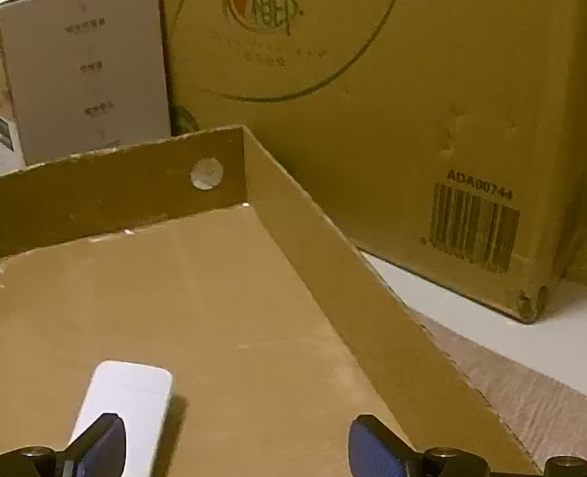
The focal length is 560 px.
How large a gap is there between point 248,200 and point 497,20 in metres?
0.234

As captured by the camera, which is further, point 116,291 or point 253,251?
point 253,251

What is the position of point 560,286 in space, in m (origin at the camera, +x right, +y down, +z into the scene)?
(0.178, 0.029, 0.346)

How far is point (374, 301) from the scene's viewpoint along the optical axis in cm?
25.7

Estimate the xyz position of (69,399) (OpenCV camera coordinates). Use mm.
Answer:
(-114, 82, 266)

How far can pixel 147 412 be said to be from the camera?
0.780 feet

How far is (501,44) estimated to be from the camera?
25.8 centimetres

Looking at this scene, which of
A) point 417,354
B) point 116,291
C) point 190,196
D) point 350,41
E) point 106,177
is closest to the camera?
point 417,354

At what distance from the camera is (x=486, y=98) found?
0.276 metres

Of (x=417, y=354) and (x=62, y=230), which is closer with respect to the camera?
(x=417, y=354)

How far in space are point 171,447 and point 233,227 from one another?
0.190m

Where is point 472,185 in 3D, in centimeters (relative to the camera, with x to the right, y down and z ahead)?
(10.0, -3.0, 30.5)

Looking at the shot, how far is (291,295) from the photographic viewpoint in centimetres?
33.8

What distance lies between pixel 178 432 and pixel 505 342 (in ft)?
0.617

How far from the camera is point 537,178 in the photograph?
0.908 ft

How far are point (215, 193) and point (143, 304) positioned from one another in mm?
116

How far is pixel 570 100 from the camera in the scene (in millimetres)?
248

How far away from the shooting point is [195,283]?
0.349 metres

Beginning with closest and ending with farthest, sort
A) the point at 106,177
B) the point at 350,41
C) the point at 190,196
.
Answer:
the point at 350,41, the point at 106,177, the point at 190,196

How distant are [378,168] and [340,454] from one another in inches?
6.92

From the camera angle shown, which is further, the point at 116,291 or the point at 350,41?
the point at 116,291

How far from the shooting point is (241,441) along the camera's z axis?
0.248 m

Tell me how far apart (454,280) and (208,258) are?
0.159m
